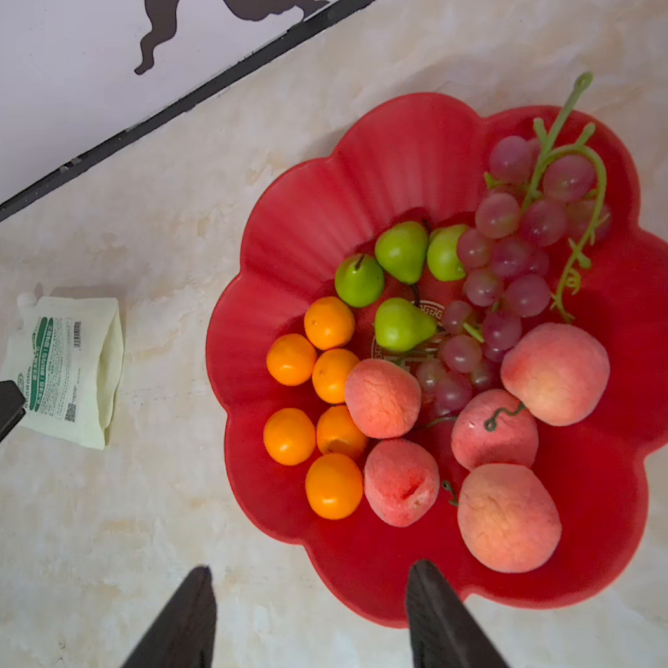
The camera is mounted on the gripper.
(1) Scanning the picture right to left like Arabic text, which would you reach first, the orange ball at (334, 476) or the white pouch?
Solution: the orange ball
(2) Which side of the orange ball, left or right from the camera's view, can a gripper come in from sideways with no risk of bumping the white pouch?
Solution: right
